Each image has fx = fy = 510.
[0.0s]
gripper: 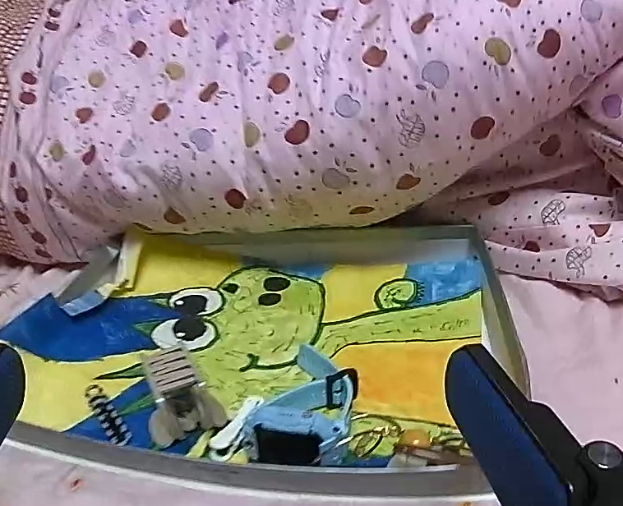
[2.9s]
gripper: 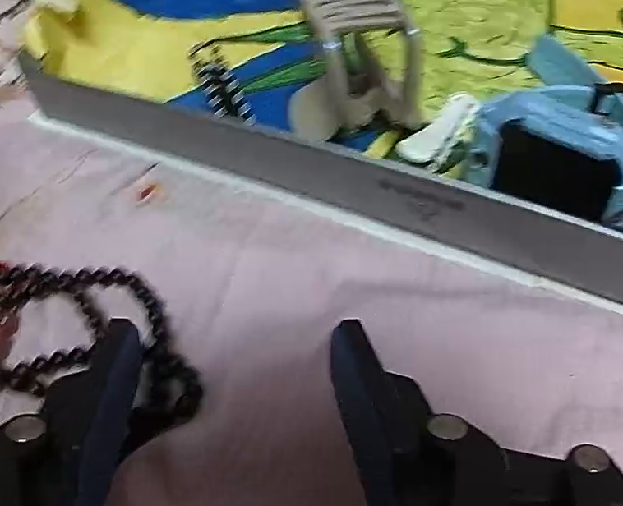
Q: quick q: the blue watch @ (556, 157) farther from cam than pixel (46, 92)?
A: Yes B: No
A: B: No
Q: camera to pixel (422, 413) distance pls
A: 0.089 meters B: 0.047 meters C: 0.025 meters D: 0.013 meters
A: A: 0.089 meters
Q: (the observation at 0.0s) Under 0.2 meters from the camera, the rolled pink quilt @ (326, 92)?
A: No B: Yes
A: A: No
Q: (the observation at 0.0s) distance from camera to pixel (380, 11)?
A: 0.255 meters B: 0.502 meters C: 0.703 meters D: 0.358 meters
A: D: 0.358 meters
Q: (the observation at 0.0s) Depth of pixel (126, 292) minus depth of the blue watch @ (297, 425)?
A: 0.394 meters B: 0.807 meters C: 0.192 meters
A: C: 0.192 meters
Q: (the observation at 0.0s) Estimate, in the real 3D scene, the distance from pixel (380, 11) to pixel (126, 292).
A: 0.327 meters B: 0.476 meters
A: A: 0.327 meters
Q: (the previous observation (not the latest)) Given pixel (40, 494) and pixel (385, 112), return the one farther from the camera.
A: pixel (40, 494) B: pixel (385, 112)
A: B: pixel (385, 112)
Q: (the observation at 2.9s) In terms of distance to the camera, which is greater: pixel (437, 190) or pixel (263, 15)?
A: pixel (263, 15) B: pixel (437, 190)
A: A: pixel (263, 15)
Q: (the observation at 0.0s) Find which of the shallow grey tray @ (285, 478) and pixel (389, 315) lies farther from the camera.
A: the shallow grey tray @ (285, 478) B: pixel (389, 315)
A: B: pixel (389, 315)
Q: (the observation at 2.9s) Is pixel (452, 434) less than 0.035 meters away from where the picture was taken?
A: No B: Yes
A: A: No
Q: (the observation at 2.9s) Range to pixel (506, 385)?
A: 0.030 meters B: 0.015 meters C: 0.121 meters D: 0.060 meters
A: C: 0.121 meters
